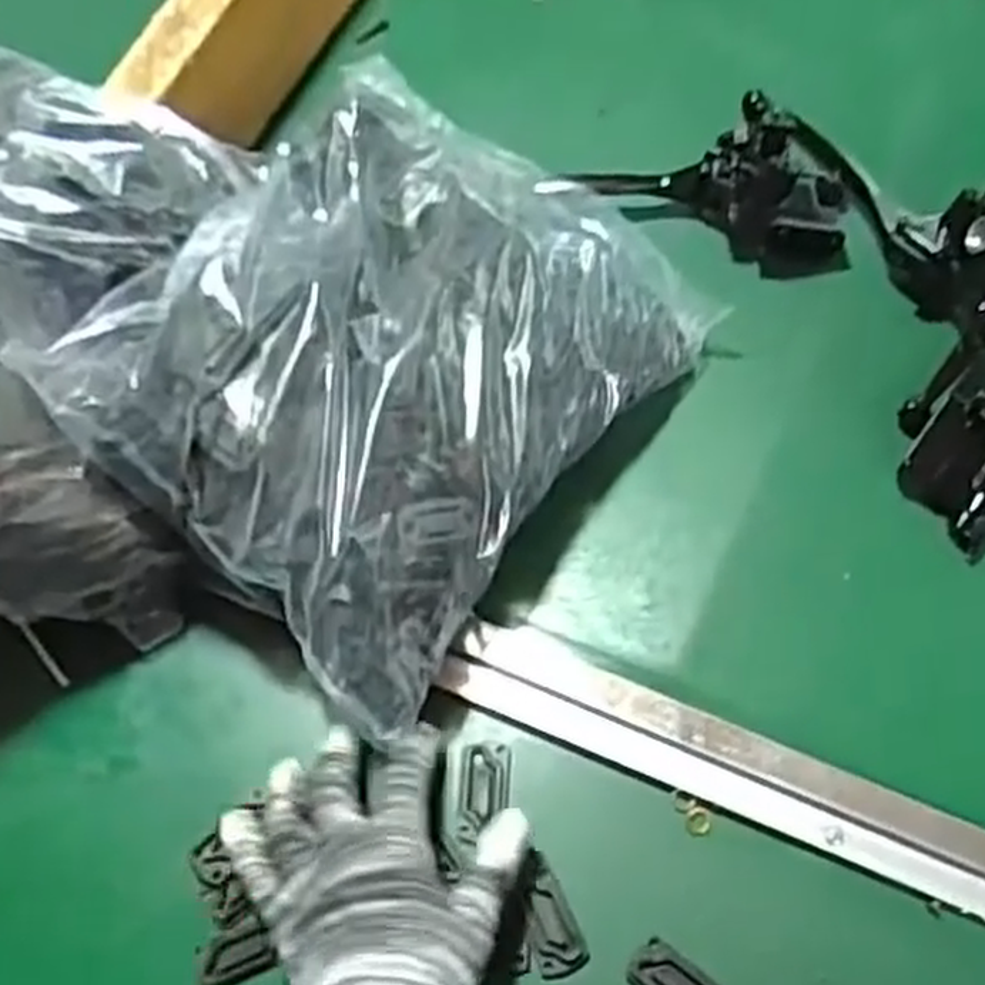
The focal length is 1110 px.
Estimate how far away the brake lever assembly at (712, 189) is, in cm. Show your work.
Opposite edges: (565, 175), (823, 266)
Real span ≈ 15.8 cm
Span in the image = √((823 - 565)² + (266 - 175)²) = 274 px
Distance = focal length · real span / span in the image = 1110 · 15.8 / 274 = 64.0 cm
